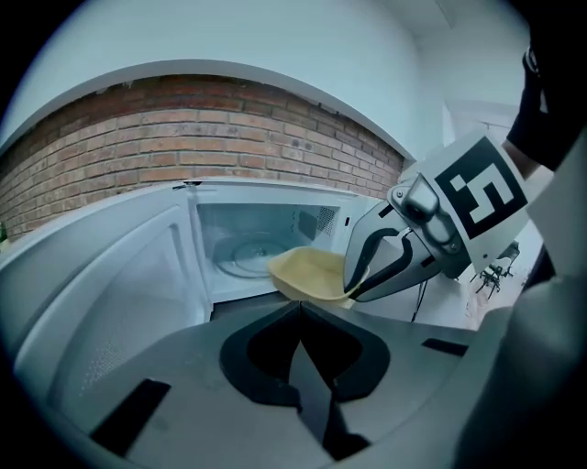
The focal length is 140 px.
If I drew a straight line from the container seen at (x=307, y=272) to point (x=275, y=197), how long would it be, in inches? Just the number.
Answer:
5.9
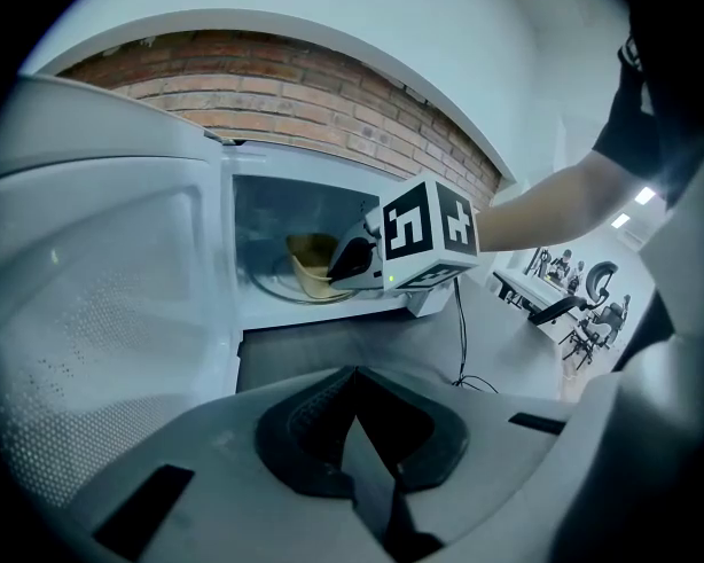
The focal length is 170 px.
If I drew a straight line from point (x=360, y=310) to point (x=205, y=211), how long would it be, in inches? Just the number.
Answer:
10.6
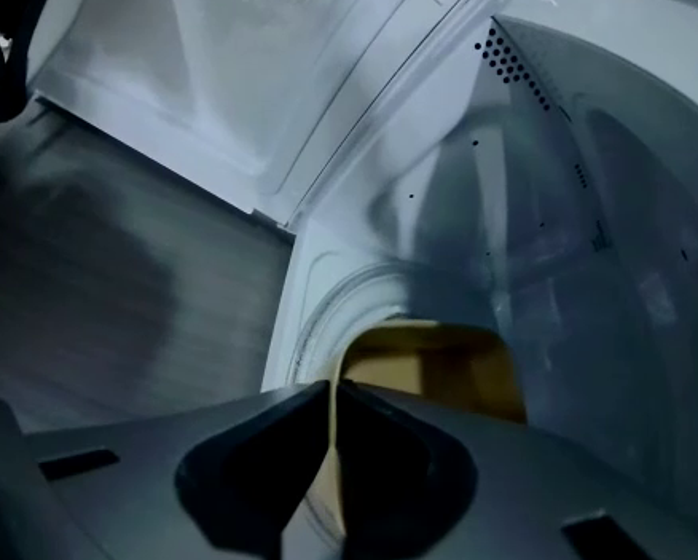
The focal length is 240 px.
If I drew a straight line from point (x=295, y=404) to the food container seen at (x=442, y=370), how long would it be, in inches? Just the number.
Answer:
4.8
